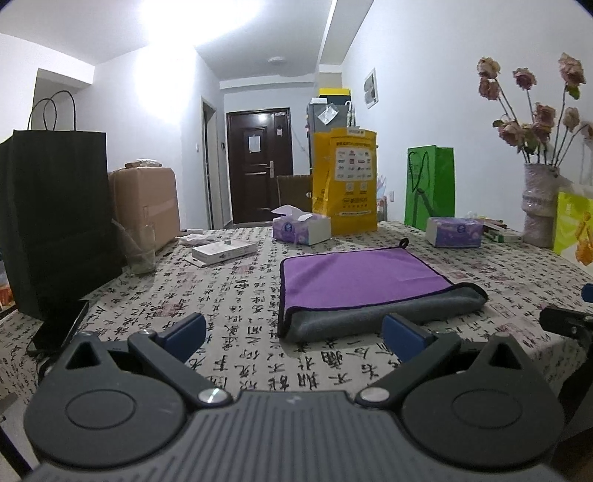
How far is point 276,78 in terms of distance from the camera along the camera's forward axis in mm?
4185

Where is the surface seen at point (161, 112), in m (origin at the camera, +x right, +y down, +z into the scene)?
(-1.479, -1.489, 2.554)

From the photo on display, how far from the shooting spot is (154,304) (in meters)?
0.39

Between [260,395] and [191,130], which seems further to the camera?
[191,130]

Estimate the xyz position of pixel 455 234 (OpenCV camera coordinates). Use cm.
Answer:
(38.7, -3.2, 58.9)

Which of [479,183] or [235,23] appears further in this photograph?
[235,23]

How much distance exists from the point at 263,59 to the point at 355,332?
13.933 ft

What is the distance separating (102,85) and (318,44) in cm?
283.6

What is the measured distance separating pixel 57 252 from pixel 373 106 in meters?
2.64

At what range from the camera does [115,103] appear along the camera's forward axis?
245.0 cm

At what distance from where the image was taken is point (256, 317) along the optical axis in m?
0.36

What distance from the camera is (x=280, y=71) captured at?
3.93m

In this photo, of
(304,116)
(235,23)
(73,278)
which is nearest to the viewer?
(73,278)

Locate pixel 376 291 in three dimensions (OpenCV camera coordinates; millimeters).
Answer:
(125, 67, 407)

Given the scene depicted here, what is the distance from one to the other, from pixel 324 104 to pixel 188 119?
1.64 m

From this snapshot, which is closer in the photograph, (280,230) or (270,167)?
(280,230)

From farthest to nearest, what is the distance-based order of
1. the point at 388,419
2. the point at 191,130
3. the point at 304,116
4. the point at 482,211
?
the point at 304,116
the point at 191,130
the point at 482,211
the point at 388,419

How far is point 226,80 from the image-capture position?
13.483 ft

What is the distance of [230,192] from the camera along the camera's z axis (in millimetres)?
4823

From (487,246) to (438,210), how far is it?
0.648 ft

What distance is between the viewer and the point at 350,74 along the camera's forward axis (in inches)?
114.80

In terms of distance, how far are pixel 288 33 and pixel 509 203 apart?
3.17 m

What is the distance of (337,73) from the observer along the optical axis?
3410 mm
